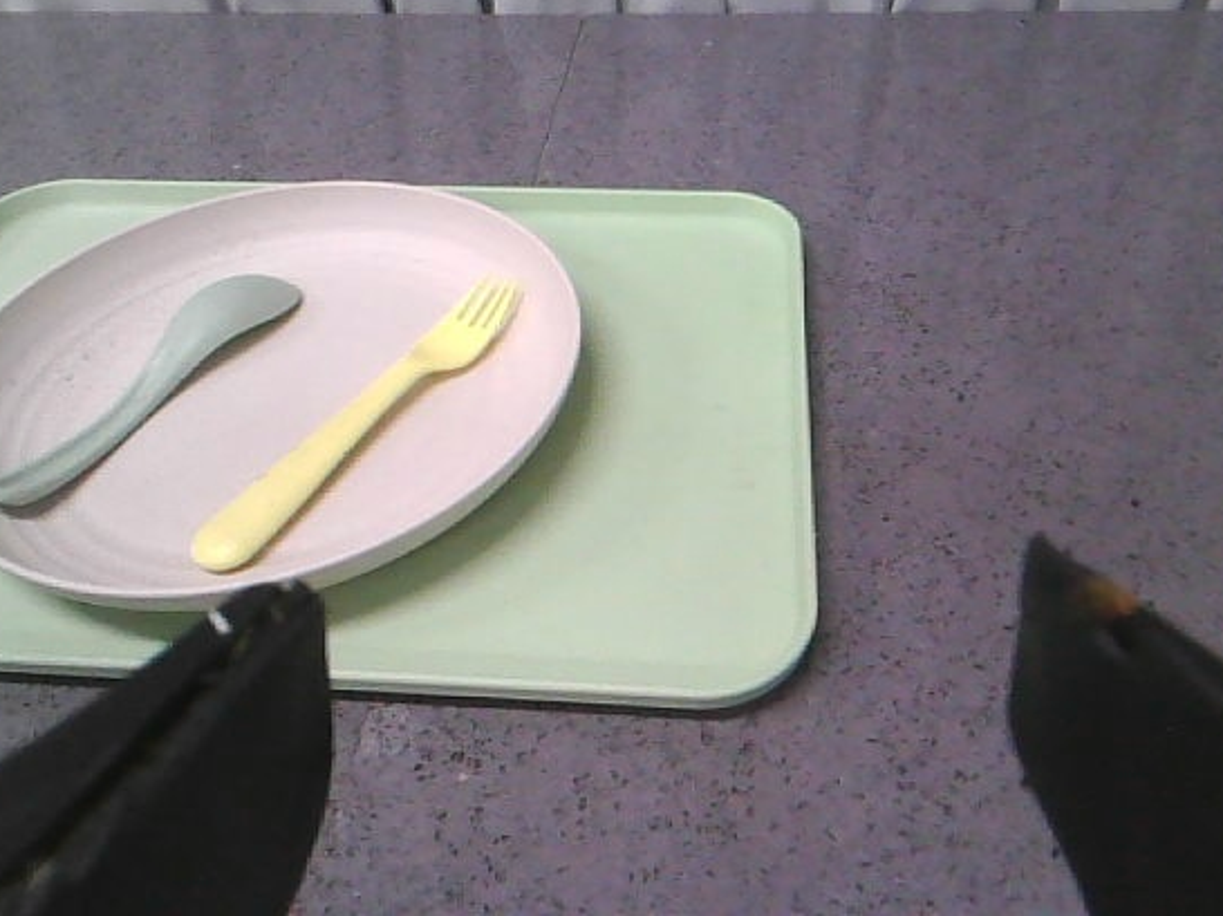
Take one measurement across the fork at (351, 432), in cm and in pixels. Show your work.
Real span ≈ 15.8 cm
Edge pixels: (200, 565), (516, 288)
Span in the image = sqrt((516 - 200)^2 + (565 - 288)^2) = 420 px
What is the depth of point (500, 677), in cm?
31.5
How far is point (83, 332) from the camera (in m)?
0.439
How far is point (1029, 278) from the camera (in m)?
0.467
